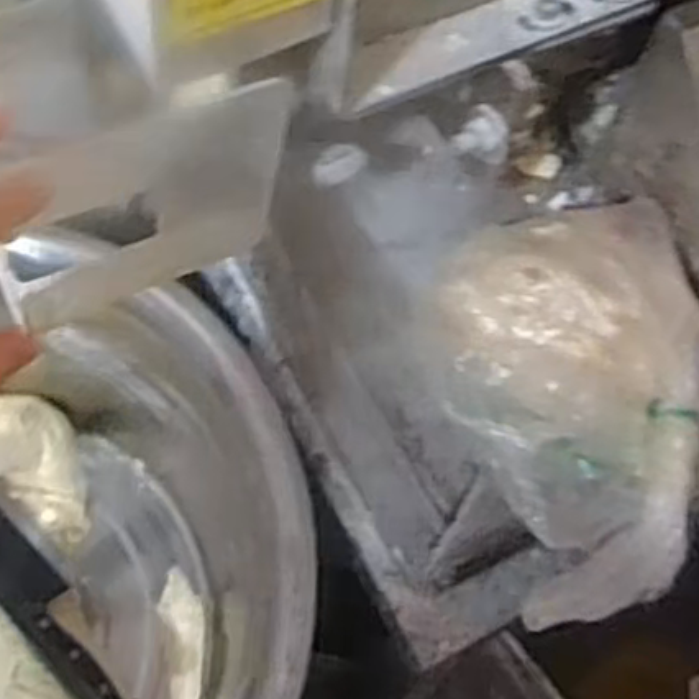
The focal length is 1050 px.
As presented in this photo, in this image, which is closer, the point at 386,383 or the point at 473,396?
the point at 473,396

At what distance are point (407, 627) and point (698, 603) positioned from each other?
0.559m

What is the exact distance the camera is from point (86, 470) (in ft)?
3.539

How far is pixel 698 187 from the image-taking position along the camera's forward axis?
525 mm

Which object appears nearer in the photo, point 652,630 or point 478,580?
point 478,580

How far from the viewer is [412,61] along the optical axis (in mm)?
452

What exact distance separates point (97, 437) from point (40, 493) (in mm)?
99

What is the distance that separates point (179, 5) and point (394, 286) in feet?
0.897

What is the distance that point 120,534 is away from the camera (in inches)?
42.47

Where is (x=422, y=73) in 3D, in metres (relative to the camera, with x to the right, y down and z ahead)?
(0.033, -0.122, 0.453)

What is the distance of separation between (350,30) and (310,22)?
16 millimetres

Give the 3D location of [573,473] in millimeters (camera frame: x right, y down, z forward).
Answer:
(103, 55, 513)

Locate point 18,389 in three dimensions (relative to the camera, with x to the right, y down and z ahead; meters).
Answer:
(-0.334, 0.040, 1.053)

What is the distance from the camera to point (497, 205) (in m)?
0.610

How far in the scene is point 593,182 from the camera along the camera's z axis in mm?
603

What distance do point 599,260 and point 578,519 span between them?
0.124 meters

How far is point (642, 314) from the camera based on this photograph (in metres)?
0.523

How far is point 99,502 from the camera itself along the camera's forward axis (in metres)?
1.077

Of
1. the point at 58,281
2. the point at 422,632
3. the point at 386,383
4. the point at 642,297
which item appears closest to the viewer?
the point at 58,281

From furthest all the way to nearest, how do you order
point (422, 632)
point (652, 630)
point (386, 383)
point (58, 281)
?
point (652, 630) > point (422, 632) > point (386, 383) > point (58, 281)

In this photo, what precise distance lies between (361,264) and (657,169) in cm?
16.9

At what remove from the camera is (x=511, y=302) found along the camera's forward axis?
0.532 metres

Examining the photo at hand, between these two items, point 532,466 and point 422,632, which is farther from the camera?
point 422,632
